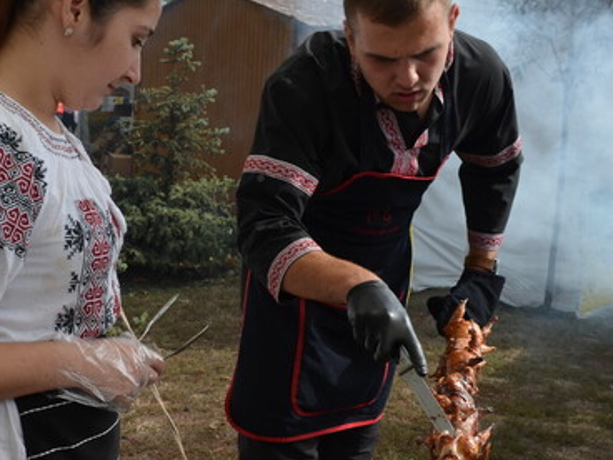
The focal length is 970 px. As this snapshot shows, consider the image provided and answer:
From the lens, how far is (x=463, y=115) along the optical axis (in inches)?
106

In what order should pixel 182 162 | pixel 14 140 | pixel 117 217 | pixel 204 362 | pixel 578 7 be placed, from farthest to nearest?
1. pixel 182 162
2. pixel 578 7
3. pixel 204 362
4. pixel 117 217
5. pixel 14 140

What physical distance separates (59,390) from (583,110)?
832cm

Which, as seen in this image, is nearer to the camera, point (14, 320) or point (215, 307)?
point (14, 320)

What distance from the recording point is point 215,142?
11450 millimetres

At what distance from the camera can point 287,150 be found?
2.37 meters

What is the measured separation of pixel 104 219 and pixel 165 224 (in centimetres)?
852

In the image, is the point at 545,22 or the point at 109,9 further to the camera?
the point at 545,22

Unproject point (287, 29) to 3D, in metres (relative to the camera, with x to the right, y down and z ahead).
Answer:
(-0.25, -2.30, 11.52)

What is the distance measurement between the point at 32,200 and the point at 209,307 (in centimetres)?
784

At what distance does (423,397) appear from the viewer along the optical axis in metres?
1.82

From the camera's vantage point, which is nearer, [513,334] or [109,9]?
[109,9]

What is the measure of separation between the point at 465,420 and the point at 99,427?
2.82ft

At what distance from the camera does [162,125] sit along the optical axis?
11159 millimetres

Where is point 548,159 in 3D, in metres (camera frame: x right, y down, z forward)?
(2.15, -0.62, 9.37)

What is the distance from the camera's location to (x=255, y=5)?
457 inches

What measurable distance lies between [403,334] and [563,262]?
8001 millimetres

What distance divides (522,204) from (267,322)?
7384 mm

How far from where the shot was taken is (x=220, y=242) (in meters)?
10.3

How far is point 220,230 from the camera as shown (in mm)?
10200

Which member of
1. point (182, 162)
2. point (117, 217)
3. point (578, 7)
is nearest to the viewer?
point (117, 217)

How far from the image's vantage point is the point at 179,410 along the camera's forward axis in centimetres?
623

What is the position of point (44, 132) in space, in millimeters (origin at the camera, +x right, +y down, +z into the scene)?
(-419, -158, 1534)
